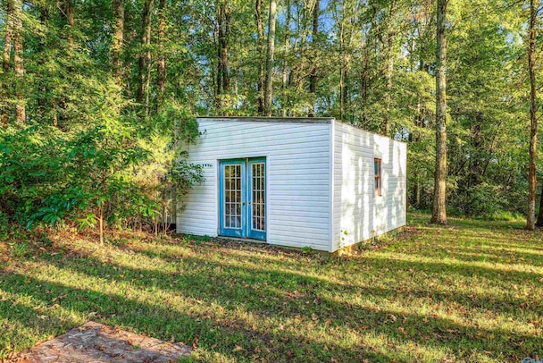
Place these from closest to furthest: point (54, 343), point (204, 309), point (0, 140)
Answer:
point (54, 343) < point (204, 309) < point (0, 140)

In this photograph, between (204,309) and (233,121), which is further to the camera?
(233,121)

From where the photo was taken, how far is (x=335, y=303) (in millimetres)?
4007

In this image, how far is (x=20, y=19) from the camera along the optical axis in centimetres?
801

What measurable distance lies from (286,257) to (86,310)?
3.61 meters

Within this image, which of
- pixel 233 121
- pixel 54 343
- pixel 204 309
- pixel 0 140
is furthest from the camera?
pixel 233 121

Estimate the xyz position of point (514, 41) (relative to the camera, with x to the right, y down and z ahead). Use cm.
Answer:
(1261, -724, 1575)

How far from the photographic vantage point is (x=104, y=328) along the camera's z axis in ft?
10.7

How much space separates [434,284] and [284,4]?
1612 cm

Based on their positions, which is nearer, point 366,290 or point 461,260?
point 366,290

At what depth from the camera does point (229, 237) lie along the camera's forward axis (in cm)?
788

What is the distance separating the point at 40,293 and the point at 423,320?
4.83 meters

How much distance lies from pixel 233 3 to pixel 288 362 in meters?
15.9

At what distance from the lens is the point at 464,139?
624 inches

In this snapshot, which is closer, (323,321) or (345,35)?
(323,321)

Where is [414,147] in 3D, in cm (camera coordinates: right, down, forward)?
(708, -170, 1509)

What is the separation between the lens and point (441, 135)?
10.7 m

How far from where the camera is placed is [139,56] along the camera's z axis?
11.7 metres

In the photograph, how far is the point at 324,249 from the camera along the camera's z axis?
6.24m

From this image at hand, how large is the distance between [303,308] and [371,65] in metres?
12.1

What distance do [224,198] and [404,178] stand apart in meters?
6.49

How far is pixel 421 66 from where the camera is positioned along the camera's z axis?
57.1ft

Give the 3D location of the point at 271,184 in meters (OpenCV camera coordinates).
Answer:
(-0.01, 0.07, 7.05)
